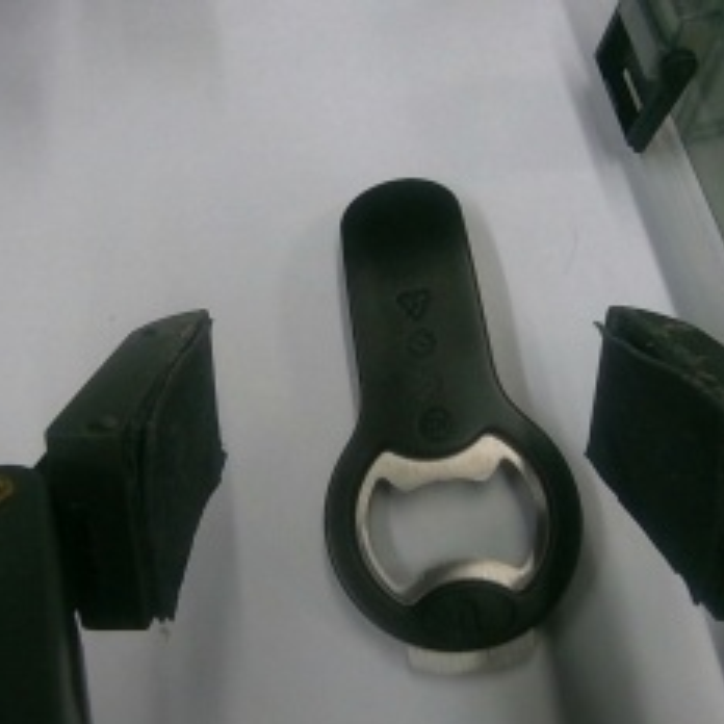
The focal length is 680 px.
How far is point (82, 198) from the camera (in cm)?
17.1
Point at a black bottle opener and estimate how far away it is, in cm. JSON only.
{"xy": [444, 429], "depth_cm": 12.5}
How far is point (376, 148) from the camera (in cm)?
16.1
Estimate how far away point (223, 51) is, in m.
0.182
